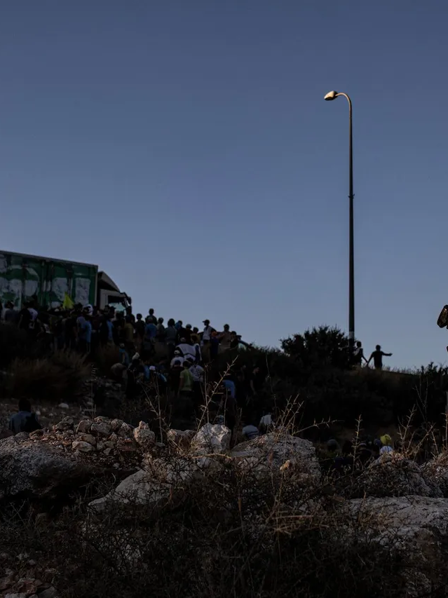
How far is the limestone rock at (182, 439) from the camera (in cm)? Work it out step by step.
Edge pixels: (166, 433), (195, 434)
Actual size ≈ 19.1 cm
Apparent size = √((195 − 166)² + (434 − 433)²) = 29 px
Focal length ≈ 790 px
Distance from the camera = focal length × actual size ÷ apparent size = 790 × 19.1 ÷ 29 = 520.3 cm
